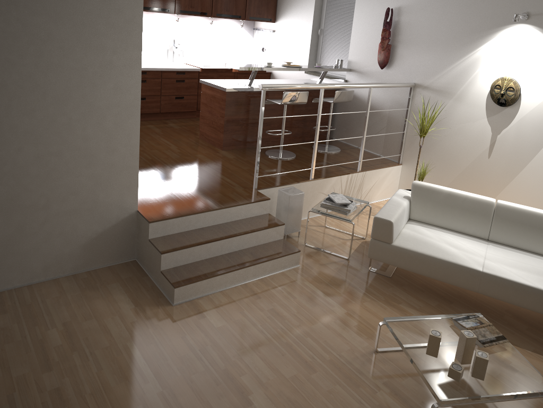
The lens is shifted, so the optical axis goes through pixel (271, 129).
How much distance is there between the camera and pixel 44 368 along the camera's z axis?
272 cm

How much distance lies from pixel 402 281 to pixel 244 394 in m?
1.90

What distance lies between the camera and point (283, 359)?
2.98 metres

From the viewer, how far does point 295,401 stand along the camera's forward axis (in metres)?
2.66

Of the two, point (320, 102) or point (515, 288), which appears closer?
point (515, 288)

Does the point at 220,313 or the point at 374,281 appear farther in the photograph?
the point at 374,281

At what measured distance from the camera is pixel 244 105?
585 cm

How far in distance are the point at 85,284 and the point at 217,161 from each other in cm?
213

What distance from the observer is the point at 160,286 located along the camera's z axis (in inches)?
142

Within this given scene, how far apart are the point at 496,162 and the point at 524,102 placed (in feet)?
2.31

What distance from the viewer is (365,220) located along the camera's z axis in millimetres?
5237

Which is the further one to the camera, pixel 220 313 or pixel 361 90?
pixel 361 90

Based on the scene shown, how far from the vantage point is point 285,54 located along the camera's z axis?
7.75 metres

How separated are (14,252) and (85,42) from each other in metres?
1.61

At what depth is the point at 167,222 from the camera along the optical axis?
3804 millimetres

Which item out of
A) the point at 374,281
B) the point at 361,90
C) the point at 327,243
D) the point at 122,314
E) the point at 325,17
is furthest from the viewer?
the point at 325,17

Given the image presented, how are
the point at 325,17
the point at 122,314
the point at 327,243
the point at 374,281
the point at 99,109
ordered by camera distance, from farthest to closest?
the point at 325,17
the point at 327,243
the point at 374,281
the point at 99,109
the point at 122,314

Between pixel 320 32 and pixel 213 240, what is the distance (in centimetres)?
437

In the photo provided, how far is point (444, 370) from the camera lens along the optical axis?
2665 millimetres

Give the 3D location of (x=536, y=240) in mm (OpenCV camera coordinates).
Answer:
(2230, 930, 3902)

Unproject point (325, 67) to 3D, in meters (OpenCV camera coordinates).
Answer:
(0.74, -0.85, 6.38)

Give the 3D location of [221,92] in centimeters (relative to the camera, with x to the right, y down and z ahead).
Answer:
(-62, -46, 574)

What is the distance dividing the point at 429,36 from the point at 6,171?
4.60 metres
